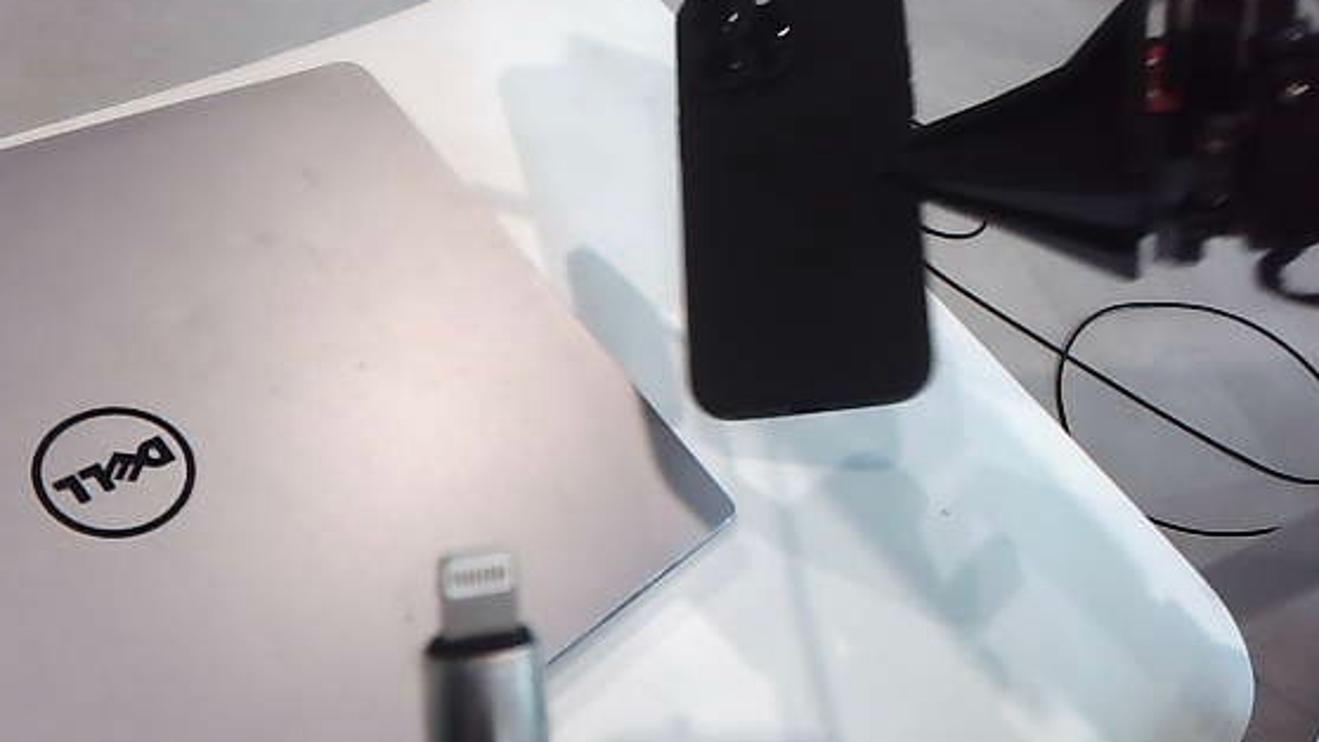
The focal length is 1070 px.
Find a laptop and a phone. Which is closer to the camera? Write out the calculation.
Laptop: at (190, 369), depth ~ 31.8 cm
Phone: at (793, 64), depth ~ 37.3 cm
Compare the depths: 31.8 < 37.3
Closer to the camera: laptop
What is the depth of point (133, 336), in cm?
31.7
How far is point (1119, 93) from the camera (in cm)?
30.7
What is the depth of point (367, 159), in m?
0.389
